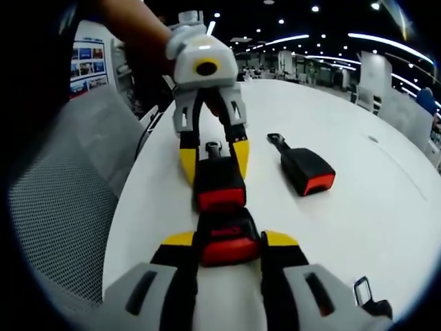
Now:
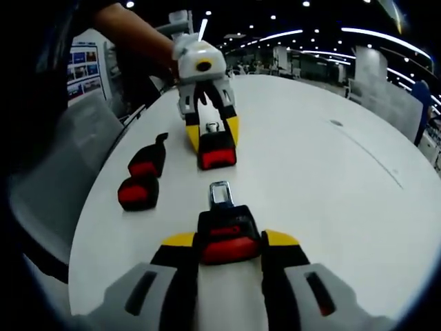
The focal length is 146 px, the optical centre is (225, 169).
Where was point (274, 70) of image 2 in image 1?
[280, 75]
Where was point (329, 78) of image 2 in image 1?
[333, 83]
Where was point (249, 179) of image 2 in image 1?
[344, 203]
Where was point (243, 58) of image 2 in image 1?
[248, 62]
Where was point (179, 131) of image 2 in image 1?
hidden
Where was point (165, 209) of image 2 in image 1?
hidden
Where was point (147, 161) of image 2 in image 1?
[236, 187]
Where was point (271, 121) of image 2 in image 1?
[325, 134]
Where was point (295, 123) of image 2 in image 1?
[345, 137]
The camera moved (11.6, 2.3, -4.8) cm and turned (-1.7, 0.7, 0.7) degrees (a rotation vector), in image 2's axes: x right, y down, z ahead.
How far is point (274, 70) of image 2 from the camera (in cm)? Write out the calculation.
Match in image 1: (280, 75)
Lens distortion: too large to triangulate
Depth by eye ~ 486.7 cm
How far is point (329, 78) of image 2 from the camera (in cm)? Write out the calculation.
Match in image 1: (333, 83)
Lens distortion: too large to triangulate
Depth by eye ~ 375.8 cm
